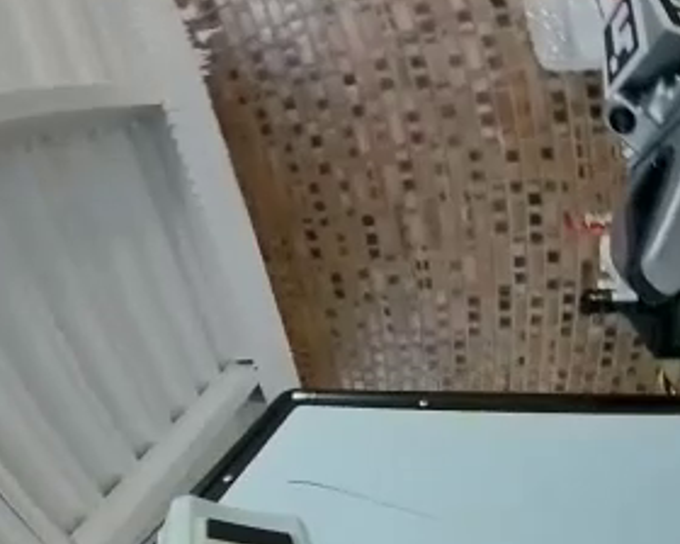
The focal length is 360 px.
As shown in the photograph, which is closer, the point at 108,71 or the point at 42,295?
the point at 42,295

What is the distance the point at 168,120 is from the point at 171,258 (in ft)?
2.38

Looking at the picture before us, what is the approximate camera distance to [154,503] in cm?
124.6

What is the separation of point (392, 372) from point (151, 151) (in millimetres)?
1746

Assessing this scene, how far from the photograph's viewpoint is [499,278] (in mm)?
1551

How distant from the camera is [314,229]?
1725 mm

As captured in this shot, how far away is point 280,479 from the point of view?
0.494ft

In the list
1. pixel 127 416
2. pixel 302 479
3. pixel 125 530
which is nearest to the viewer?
pixel 302 479

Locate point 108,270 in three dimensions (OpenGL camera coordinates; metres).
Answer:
(-1.048, 0.054, -1.494)

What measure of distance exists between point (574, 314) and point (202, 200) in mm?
1777

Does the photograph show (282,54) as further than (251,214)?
No

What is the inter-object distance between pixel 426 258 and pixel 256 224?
804 mm

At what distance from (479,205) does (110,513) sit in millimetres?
1987

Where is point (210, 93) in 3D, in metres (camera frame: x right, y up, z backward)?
(-0.546, 0.840, -1.609)

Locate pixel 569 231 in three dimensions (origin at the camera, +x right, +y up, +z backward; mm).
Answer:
(880, 186, -1404)

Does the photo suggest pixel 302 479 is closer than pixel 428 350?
Yes

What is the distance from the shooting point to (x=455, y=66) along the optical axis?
4.387ft

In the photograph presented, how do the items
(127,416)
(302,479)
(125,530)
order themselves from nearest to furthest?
(302,479) → (125,530) → (127,416)

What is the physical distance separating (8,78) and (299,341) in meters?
1.87

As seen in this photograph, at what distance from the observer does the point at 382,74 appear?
4.629ft

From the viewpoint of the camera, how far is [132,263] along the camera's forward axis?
5.387ft

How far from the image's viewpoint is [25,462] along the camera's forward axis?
0.91m

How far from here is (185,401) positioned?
6.020 feet
